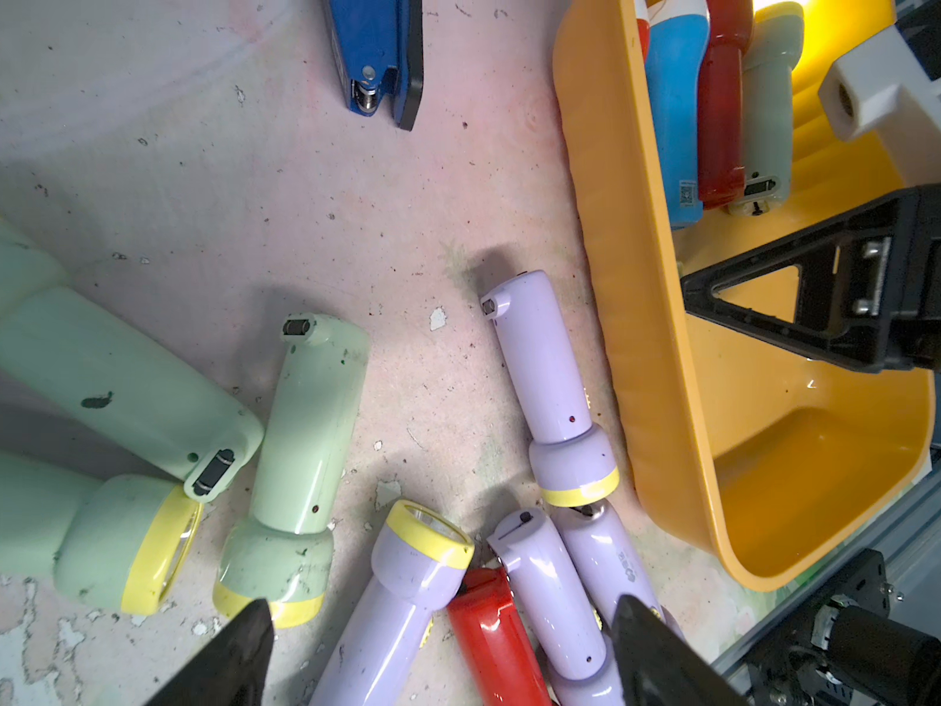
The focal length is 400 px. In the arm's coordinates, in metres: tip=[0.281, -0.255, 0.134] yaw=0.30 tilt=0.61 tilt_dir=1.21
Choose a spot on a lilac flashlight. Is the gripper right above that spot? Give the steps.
Lilac flashlight: pixel (570, 449)
Spot straight below the gripper: (351, 481)
Gap right in the picture ≈ 0.108 m
Gap up in the picture ≈ 0.015 m
Picture right, in the arm's axes = (cos(yaw), sin(yaw)) = (cos(0.30), sin(0.30)) = (0.955, 0.296)
Picture up, in the arm's axes = (-sin(yaw), cos(yaw)) = (-0.296, 0.955)
Move = gap right × picture right + gap up × picture up = 0.108 × (0.955, 0.296) + 0.015 × (-0.296, 0.955) = (0.099, 0.046) m
Goal = tip + move = (0.281, -0.255) + (0.099, 0.046) = (0.380, -0.209) m
Length of the move = √(0.099² + 0.046²) = 0.109 m
Lined up (within 0.02 m)? 0.109 ≥ 0.02, so no
